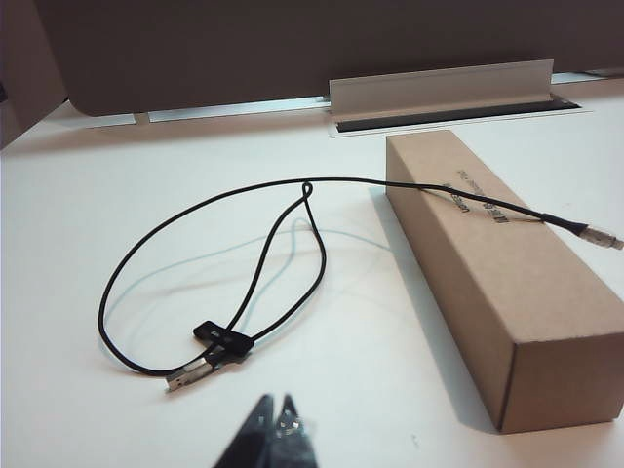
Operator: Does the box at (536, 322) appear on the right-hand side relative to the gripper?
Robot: yes
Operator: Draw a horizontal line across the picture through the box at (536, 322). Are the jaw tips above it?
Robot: no
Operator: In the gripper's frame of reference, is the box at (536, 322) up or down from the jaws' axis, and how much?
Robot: 6.4 centimeters down
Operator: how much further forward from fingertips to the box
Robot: roughly 10.7 centimeters
